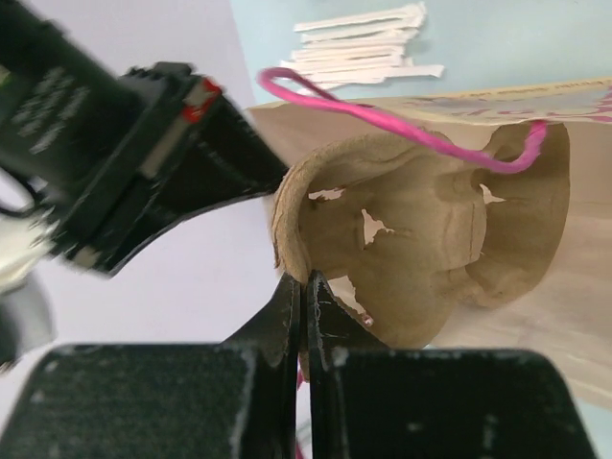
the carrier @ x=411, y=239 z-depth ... 7.5 inches
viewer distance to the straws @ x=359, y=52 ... 20.2 inches
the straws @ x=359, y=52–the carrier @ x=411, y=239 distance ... 16.0 inches
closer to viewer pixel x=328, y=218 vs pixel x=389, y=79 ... pixel x=328, y=218
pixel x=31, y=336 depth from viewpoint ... 6.7 inches
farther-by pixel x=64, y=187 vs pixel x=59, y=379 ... 4.8 inches
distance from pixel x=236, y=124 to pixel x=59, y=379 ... 6.9 inches
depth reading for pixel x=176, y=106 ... 6.2 inches
